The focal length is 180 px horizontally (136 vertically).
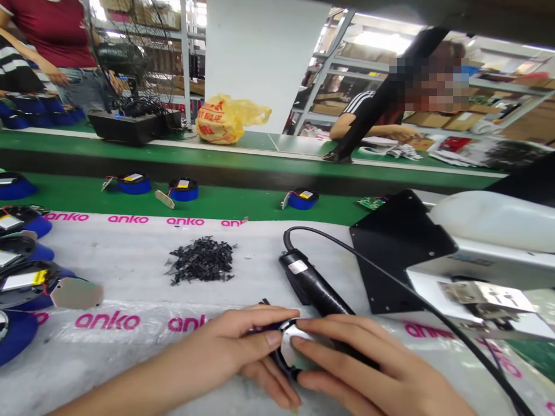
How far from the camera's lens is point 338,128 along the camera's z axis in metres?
0.973

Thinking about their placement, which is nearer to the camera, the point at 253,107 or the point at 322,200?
the point at 322,200

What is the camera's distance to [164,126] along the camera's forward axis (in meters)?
0.529

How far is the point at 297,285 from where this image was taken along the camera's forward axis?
0.250 m

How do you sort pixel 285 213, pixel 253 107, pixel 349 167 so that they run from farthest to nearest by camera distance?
pixel 349 167
pixel 253 107
pixel 285 213

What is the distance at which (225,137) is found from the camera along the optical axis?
0.605m

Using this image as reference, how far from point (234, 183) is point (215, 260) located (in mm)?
329

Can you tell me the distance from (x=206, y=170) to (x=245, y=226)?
0.269m

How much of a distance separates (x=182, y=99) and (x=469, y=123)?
2.827m

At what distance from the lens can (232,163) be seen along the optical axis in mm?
570

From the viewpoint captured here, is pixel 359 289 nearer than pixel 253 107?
Yes

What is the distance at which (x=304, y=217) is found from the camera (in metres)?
0.420

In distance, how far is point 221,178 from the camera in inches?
19.07

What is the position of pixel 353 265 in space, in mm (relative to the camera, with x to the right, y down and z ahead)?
(113, 120, 323)

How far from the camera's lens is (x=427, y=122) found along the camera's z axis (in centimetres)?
226.7

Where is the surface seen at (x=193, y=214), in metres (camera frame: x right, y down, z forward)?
(-0.166, 0.017, 0.331)

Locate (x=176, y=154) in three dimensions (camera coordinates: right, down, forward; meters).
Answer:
(-0.307, -0.219, 0.498)

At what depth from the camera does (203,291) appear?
8.61 inches

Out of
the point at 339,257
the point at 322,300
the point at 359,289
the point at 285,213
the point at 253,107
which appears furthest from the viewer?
the point at 253,107

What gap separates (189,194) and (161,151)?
0.990ft

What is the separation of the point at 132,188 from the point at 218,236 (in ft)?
0.752

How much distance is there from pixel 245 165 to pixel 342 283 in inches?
19.19

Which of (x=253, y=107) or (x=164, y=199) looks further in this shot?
(x=253, y=107)
